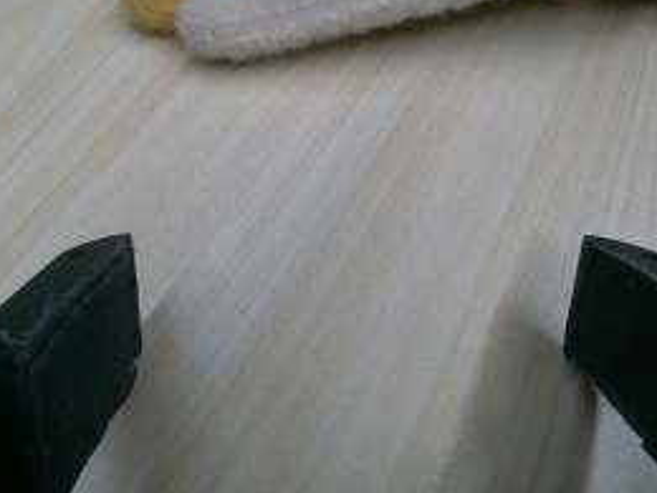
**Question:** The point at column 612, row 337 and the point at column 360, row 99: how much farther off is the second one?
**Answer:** Approximately 0.05 m.

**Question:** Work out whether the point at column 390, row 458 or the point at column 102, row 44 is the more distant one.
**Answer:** The point at column 102, row 44.

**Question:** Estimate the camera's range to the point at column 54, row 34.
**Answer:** Approximately 0.14 m.

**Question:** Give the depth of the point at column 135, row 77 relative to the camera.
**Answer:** Approximately 0.13 m.

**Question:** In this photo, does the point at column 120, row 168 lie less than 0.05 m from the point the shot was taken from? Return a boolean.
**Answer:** False

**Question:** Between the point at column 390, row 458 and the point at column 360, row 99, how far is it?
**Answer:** Approximately 0.08 m.

